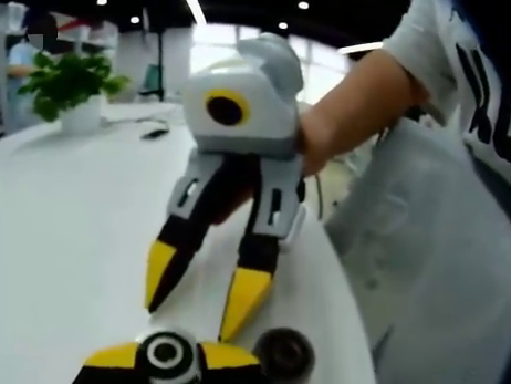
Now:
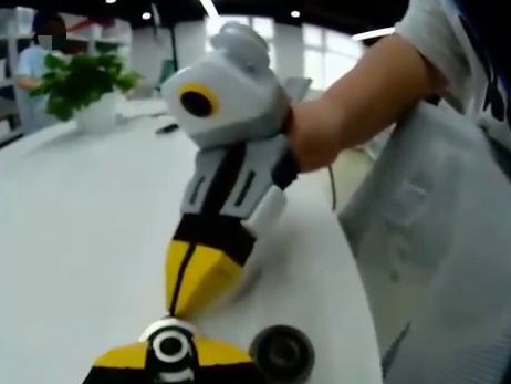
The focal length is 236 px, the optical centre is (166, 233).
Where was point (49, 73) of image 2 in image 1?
[37, 72]
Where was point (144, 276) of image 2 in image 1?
[140, 281]
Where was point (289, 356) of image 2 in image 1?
[291, 358]
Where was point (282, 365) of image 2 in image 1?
[285, 366]
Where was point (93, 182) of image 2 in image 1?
[80, 184]
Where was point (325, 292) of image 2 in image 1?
[318, 297]
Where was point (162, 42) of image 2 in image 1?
[149, 47]
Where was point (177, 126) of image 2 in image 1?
[165, 132]
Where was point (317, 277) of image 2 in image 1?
[309, 282]
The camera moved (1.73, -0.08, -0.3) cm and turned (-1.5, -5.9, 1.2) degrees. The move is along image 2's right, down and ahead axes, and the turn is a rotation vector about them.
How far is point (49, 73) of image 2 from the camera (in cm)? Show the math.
Match in image 1: (37, 72)
Lens distortion: too large to triangulate
Depth ≈ 56.2 cm
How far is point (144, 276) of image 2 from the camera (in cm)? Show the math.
Match in image 1: (140, 281)
Lens distortion: small
Corrected for the turn = (140, 281) rotated by (1.5, 5.9, -1.2) degrees = (165, 275)
Shift in x = 165 - 144 = 21 px
Pixels from centre = 165 - 166 = -1 px
Depth = (focal length * move right - pixels from centre * move ahead) / shift = (236 * 1.73 - (-1) * (-0.3)) / 21 = (408.28 - 0.3) / 21 = 407.98 / 21 = 19.4 cm
